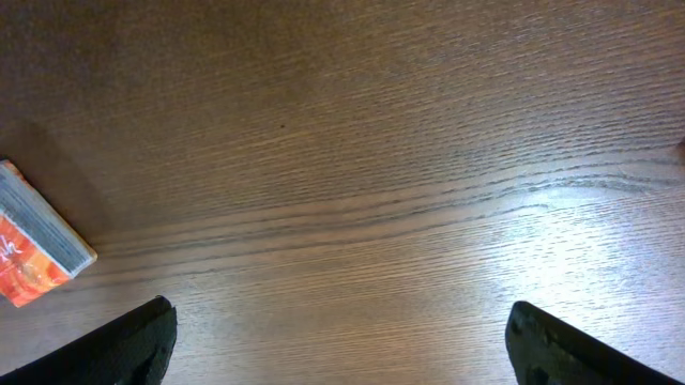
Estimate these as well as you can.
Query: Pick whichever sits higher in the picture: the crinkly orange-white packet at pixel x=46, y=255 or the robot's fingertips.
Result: The crinkly orange-white packet at pixel x=46, y=255
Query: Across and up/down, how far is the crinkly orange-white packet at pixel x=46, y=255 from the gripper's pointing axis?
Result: 16.4 cm to the left; 4.1 cm down
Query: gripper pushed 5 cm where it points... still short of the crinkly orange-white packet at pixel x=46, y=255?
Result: Yes
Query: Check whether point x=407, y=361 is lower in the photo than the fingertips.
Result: Yes
